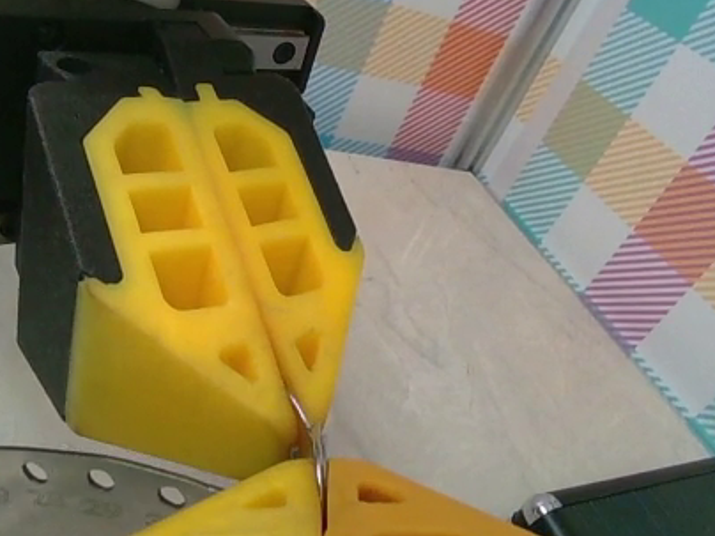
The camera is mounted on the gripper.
1. camera distance: point (519, 473) less than point (331, 517)?
no
2. What's the extra depth of point (639, 520) beyond point (252, 280), in cm?
My estimate is 31.1 cm.
3. When you look at this picture and think about how far things are from the camera, which would you say is nearer, point (438, 519) or point (699, 168)?
Closer: point (438, 519)
4. Would you say point (257, 287) sits under 6 cm away from the camera?
no
5. Based on this photo, what's the distance between point (639, 520) and point (252, 280), in cm?
They're about 38.9 cm apart.
6. Please estimate how far point (331, 517) lies from point (699, 168). (in cm)
They're about 71.2 cm apart.
